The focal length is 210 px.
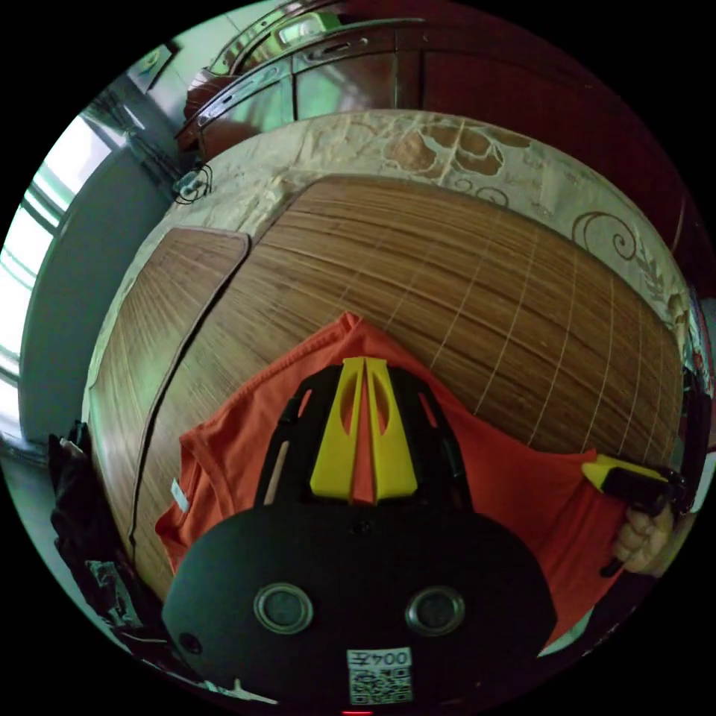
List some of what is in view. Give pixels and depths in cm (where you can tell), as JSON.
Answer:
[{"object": "bamboo mat", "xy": [476, 298], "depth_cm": 24.8}, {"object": "patterned bedspread", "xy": [359, 145]}, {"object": "dark wooden cabinet", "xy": [350, 75]}, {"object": "small white tag", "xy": [178, 495]}]

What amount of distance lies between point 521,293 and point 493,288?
44mm

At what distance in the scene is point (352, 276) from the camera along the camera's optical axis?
0.979 feet

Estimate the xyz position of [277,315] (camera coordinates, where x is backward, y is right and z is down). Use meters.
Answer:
(-0.312, -0.135, -0.079)

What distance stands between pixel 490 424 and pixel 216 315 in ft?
1.578

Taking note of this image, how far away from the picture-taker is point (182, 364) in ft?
1.104

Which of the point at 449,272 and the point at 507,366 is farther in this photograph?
the point at 449,272

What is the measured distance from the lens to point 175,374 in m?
0.335

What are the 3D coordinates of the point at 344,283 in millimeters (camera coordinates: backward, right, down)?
(-298, -26, -121)

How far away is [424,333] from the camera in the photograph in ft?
0.834

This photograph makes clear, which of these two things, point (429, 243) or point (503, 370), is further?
point (429, 243)

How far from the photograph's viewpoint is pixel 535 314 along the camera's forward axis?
22.2cm

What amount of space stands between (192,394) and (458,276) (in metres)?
0.484

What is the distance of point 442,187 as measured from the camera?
30.5 centimetres

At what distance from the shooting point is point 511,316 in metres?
0.231

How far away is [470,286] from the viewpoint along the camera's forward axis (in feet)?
0.831

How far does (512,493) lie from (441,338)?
0.202 m
